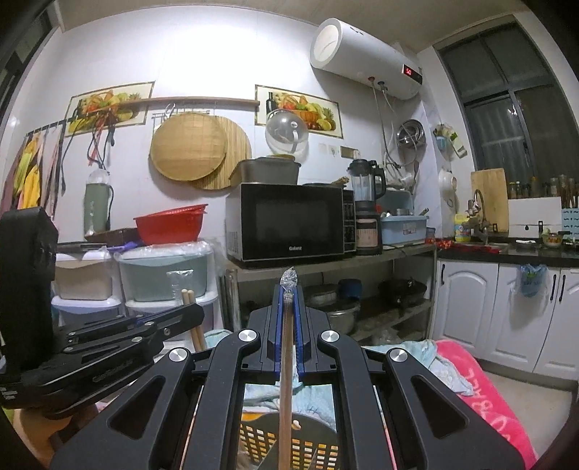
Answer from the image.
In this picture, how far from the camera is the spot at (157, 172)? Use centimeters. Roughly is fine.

Somewhere near 89 centimeters.

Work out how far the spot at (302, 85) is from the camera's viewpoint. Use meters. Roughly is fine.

It's roughly 1.19 meters from the lens.

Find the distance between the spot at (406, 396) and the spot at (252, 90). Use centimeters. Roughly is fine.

Close to 137 centimeters.

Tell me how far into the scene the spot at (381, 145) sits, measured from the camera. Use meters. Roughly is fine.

Around 1.43 meters.

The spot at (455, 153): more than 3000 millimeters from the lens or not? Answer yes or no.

no

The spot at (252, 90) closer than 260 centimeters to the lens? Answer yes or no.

yes

